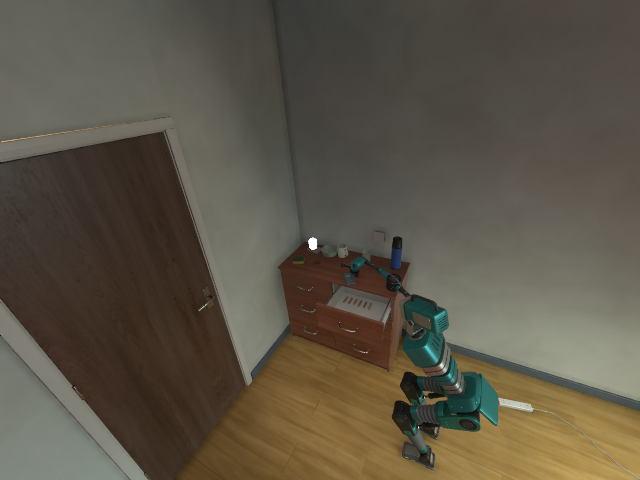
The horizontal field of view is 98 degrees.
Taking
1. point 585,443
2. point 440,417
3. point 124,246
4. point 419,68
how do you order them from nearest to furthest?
point 124,246, point 440,417, point 419,68, point 585,443

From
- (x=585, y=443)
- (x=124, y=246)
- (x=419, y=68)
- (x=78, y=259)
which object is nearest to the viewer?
(x=78, y=259)

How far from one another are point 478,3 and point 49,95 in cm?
189.8

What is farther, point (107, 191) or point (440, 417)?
point (440, 417)

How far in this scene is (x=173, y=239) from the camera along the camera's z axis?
1.491m

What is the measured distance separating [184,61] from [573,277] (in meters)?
2.550

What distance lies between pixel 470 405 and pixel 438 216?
1152 mm

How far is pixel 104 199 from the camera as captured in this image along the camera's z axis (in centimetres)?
117.4

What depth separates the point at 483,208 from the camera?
5.945 feet

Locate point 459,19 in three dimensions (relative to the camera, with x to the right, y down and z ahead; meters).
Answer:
(0.722, -1.141, 1.445)

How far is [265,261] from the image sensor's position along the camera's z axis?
225.2 cm

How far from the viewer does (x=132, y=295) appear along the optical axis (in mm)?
1348

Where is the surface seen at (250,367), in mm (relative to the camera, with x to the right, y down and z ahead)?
(-578, 1060, 2321)

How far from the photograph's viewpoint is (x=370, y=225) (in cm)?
226.4

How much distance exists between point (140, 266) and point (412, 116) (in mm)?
1758

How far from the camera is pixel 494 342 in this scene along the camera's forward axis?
223.5 centimetres

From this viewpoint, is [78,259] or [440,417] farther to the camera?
[440,417]

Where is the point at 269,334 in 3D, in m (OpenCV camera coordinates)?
(-0.451, 0.844, 2.493)

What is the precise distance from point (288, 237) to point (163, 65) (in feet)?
4.933

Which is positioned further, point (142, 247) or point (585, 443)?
point (585, 443)

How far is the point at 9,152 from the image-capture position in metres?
0.901

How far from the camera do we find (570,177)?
1.534 metres

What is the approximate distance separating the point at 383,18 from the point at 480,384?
2.074 m
